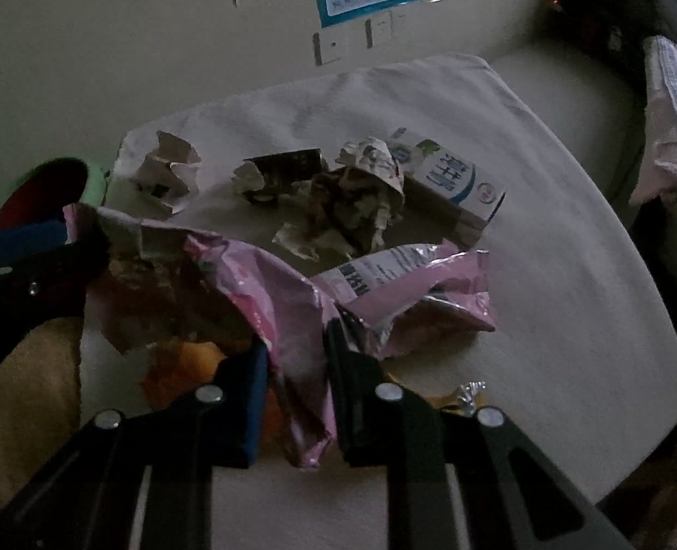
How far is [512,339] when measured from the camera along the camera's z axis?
0.725 ft

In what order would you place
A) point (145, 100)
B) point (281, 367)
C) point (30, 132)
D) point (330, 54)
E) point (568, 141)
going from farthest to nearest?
point (568, 141), point (330, 54), point (145, 100), point (30, 132), point (281, 367)

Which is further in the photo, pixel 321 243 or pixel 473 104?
pixel 473 104

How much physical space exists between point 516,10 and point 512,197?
5.163 ft

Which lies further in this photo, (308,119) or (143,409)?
(308,119)

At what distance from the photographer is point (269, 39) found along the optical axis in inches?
21.57

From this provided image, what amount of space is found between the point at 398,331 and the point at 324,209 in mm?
98

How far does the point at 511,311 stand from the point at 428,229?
94 millimetres

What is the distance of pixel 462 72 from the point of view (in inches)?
15.02

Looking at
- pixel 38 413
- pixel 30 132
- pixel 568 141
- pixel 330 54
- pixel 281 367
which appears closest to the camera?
pixel 281 367

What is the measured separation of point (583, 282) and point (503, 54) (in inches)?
62.97

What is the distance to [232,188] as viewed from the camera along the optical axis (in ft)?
0.98

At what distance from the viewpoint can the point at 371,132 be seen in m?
0.33

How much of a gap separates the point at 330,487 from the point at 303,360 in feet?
0.42

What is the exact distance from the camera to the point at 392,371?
217 millimetres

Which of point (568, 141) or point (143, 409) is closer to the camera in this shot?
point (143, 409)

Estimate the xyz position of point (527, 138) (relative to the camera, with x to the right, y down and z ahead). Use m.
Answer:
(0.223, -0.148, 0.320)

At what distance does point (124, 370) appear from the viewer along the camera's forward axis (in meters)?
0.22

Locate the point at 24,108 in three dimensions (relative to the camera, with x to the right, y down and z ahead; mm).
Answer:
(-490, -255, 304)

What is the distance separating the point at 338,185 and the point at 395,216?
4.6 centimetres

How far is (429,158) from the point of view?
0.836ft

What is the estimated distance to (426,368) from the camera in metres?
0.22

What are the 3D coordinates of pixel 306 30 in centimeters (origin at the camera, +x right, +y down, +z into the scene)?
(-5.5, -52.6, 58.5)
